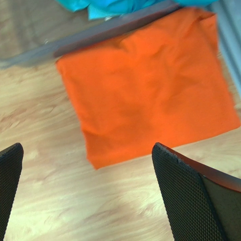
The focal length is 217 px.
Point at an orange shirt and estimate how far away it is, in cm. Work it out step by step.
Position in the image: (149, 95)
Edges: (76, 113), (221, 64)
Size in pixels = √((221 - 76)² + (113 - 64)²) = 153 px
Real size ≈ 23.3 cm
Distance = focal length × real size / size in pixels = 217 × 23.3 / 153 = 33.0 cm
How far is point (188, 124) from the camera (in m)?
0.326
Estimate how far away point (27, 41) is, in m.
0.405
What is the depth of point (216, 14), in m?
0.325
